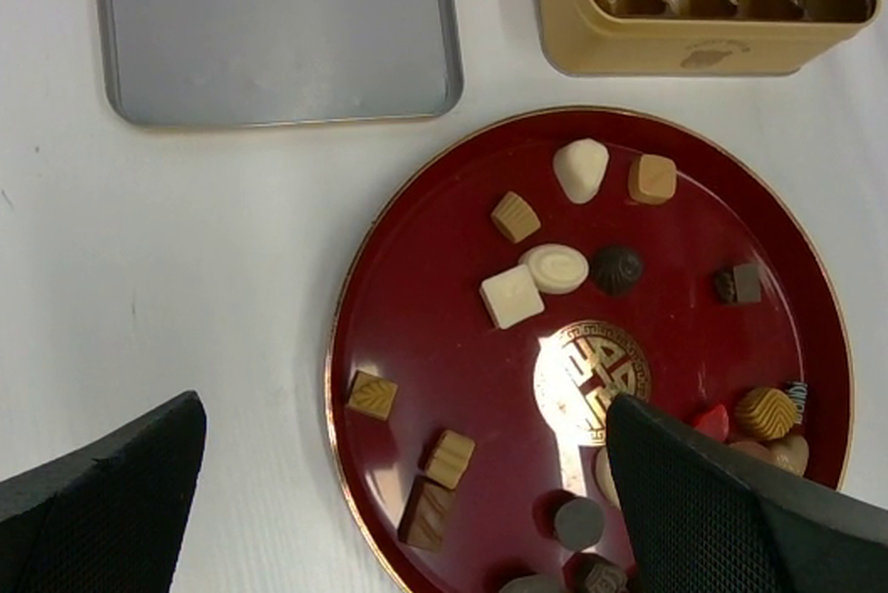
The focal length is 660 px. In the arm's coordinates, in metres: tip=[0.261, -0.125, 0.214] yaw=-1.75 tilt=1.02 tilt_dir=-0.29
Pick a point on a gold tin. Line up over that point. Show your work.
Gold tin: pixel (687, 41)
Going straight down, the gripper lands at: (340, 418)
Gap right in the picture ≈ 0.181 m
Gap up in the picture ≈ 0.201 m
Picture right, in the arm's axes = (cos(yaw), sin(yaw)) = (cos(-1.75), sin(-1.75)) = (-0.178, -0.984)
Picture up, in the arm's axes = (-sin(yaw), cos(yaw)) = (0.984, -0.178)
Move = gap right * picture right + gap up * picture up = 0.181 * (-0.178, -0.984) + 0.201 * (0.984, -0.178) = (0.166, -0.214) m
Goal = tip + move = (0.261, -0.125) + (0.166, -0.214) = (0.427, -0.339) m
Length of the move = sqrt(0.166^2 + (-0.214)^2) = 0.271 m
Lined up before the move (within 0.02 m)? 0.271 >= 0.02, so no
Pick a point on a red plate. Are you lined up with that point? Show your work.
Red plate: pixel (418, 313)
Going straight down, the gripper lands at: (340, 418)
Gap right in the picture ≈ 0.041 m
Gap up in the picture ≈ 0.055 m
Picture right, in the arm's axes = (cos(yaw), sin(yaw)) = (cos(-1.75), sin(-1.75)) = (-0.178, -0.984)
Picture up, in the arm's axes = (-sin(yaw), cos(yaw)) = (0.984, -0.178)
Move = gap right * picture right + gap up * picture up = 0.041 * (-0.178, -0.984) + 0.055 * (0.984, -0.178) = (0.047, -0.050) m
Goal = tip + move = (0.261, -0.125) + (0.047, -0.050) = (0.308, -0.175) m
Length of the move = sqrt(0.047^2 + (-0.050)^2) = 0.069 m
Lined up (within 0.02 m)? 0.069 >= 0.02, so no
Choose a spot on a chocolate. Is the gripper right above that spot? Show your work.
Chocolate: pixel (512, 294)
Going straight down, the gripper lands at: (340, 418)
Gap right in the picture ≈ 0.088 m
Gap up in the picture ≈ 0.064 m
Picture right, in the arm's axes = (cos(yaw), sin(yaw)) = (cos(-1.75), sin(-1.75)) = (-0.178, -0.984)
Picture up, in the arm's axes = (-sin(yaw), cos(yaw)) = (0.984, -0.178)
Move = gap right * picture right + gap up * picture up = 0.088 * (-0.178, -0.984) + 0.064 * (0.984, -0.178) = (0.047, -0.098) m
Goal = tip + move = (0.261, -0.125) + (0.047, -0.098) = (0.308, -0.223) m
Length of the move = sqrt(0.047^2 + (-0.098)^2) = 0.109 m
Lined up (within 0.02 m)? 0.109 >= 0.02, so no
